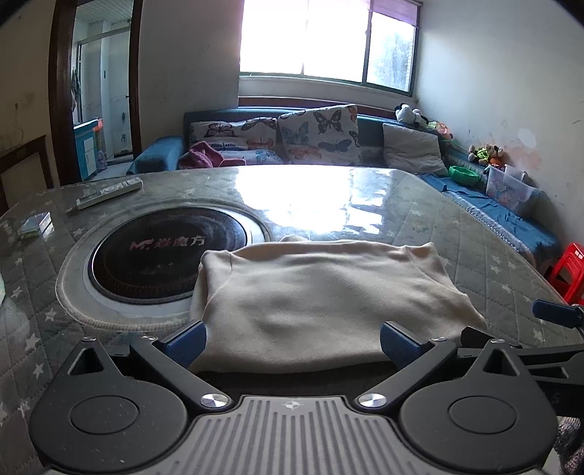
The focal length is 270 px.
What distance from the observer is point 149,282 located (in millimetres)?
279

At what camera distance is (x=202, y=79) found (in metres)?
1.58

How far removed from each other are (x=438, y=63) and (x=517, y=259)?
9.559 feet

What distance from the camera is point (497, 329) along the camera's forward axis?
0.24 metres

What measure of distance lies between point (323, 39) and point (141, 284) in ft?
9.77

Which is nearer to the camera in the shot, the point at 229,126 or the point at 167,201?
the point at 167,201

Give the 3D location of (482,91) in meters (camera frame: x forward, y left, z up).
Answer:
(1.661, -1.715, 1.508)

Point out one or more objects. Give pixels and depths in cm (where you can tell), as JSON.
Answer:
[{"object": "folded cream garment", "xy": [321, 303], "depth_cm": 23.8}, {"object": "desk", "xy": [475, 256], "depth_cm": 37.0}, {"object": "remote", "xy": [110, 192], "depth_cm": 45.0}, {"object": "round black hob", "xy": [161, 252], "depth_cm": 32.9}, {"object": "small box", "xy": [35, 225]}]

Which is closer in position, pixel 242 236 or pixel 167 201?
pixel 242 236

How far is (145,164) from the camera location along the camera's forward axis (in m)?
1.11

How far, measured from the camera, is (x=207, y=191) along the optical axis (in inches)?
19.21

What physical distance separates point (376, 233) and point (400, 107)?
234.7 centimetres

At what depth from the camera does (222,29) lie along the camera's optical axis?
4.555ft

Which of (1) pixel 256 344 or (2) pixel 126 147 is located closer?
(1) pixel 256 344

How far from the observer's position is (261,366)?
186 mm

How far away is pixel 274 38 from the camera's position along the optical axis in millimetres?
2041

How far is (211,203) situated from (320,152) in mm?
1555

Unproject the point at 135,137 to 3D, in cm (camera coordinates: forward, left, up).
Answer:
(166.3, 120.8, 91.4)
